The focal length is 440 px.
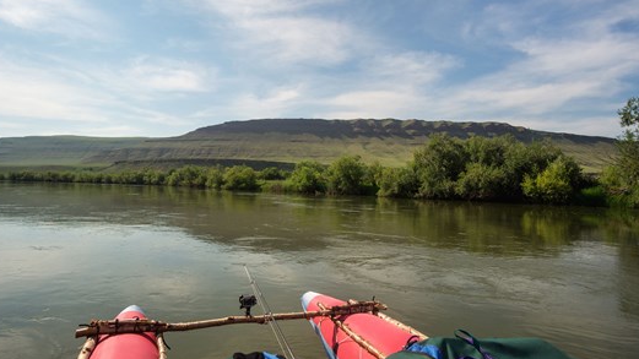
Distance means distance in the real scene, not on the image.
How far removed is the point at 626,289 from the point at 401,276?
21.5 feet

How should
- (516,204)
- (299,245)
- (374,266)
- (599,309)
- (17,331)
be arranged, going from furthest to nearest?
(516,204) > (299,245) > (374,266) > (599,309) > (17,331)

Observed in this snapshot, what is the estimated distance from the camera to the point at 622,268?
641 inches

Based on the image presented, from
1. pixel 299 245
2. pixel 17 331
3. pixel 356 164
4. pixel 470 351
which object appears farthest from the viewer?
pixel 356 164

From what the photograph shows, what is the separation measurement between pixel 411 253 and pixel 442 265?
248cm

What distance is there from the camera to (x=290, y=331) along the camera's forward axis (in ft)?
30.4

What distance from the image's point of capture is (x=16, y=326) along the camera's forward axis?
9732mm

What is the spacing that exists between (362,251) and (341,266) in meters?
3.18

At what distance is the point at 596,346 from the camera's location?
892 cm

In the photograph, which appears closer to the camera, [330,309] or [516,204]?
[330,309]

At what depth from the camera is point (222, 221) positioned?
29511 millimetres

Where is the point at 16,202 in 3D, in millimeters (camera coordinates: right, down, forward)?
(-27966, 2163, 40260)

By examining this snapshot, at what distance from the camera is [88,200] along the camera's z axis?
46.3 metres

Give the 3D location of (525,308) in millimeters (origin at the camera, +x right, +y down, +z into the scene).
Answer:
(5274, 3300, 11420)

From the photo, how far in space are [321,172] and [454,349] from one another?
238 ft

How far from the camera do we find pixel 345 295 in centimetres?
1229

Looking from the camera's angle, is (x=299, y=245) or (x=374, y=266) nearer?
(x=374, y=266)

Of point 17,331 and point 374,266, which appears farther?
point 374,266

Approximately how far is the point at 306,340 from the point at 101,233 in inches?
705

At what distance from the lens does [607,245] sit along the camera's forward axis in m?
21.7

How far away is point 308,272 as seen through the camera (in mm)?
14958

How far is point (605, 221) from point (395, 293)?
93.2 feet

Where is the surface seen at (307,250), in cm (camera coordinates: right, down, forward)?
(-53, 309, 1915)
